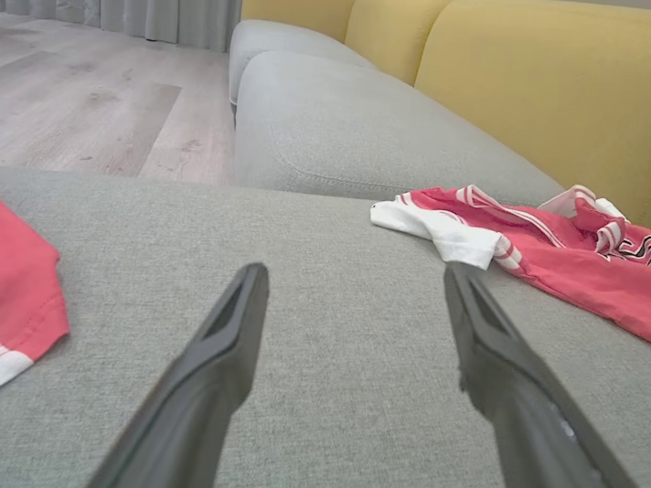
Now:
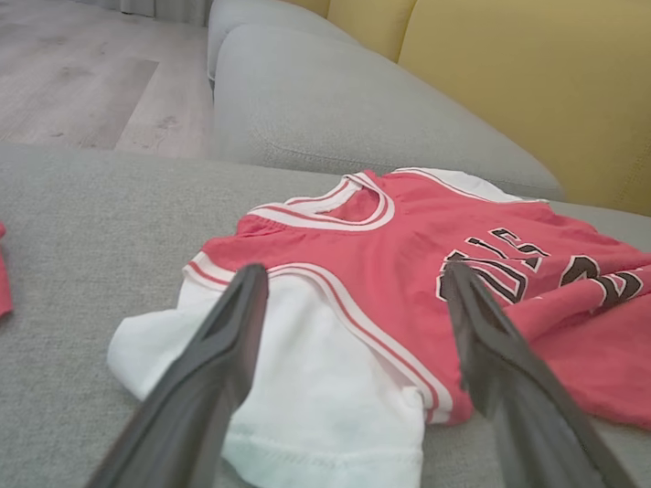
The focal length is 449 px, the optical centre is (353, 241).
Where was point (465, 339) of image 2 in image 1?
on the gripper
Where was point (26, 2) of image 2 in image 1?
[55, 30]
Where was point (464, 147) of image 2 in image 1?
[483, 170]
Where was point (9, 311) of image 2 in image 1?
[67, 333]
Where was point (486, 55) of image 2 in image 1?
[503, 78]
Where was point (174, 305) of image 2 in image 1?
hidden
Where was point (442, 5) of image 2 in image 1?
[459, 30]
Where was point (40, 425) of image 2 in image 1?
[99, 440]
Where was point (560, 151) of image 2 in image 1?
[579, 172]
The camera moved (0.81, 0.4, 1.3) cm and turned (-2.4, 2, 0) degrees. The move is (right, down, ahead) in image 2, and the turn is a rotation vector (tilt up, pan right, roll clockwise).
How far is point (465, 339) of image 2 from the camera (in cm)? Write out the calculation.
Match in image 1: it moves with the camera, so can't triangulate
Depth ≈ 8.6 cm
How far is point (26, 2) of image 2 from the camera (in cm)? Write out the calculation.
Match in image 1: (55, 30)
Lens distortion: too large to triangulate
Depth ≈ 254.7 cm
